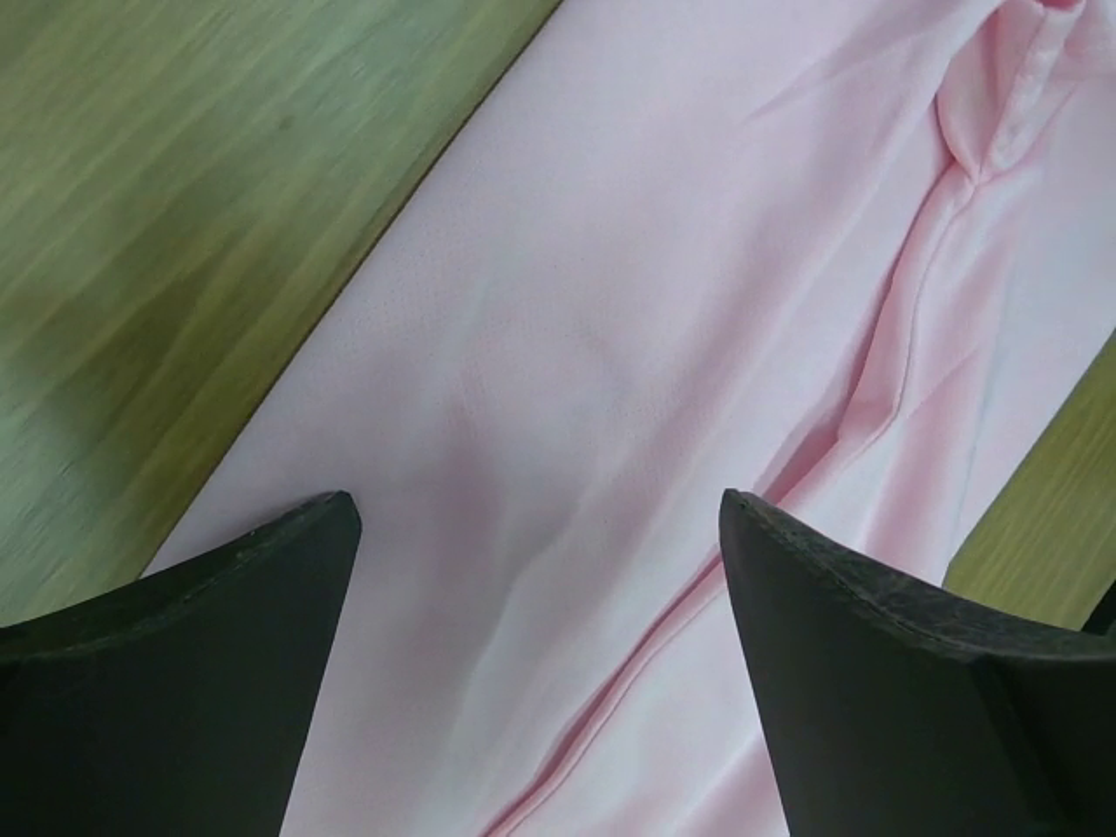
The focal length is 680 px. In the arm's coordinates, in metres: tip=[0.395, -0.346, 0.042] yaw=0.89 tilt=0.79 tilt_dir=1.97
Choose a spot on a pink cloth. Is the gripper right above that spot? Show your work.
Pink cloth: pixel (719, 251)
Where the gripper would land: (506, 481)
Offset right in the image ≈ 0.059 m
Offset up in the image ≈ 0.054 m
Image right, in the arm's axes = (cos(yaw), sin(yaw)) = (cos(0.89), sin(0.89)) = (0.629, 0.777)
Image up, in the arm's axes = (-sin(yaw), cos(yaw)) = (-0.777, 0.629)
Move = offset right × image right + offset up × image up = 0.059 × (0.629, 0.777) + 0.054 × (-0.777, 0.629) = (-0.005, 0.080) m
Goal = tip + move = (0.395, -0.346) + (-0.005, 0.080) = (0.390, -0.266) m
Distance to move = √((-0.005)² + 0.080²) = 0.080 m
Lined up (within 0.02 m)? 0.080 ≥ 0.02, so no
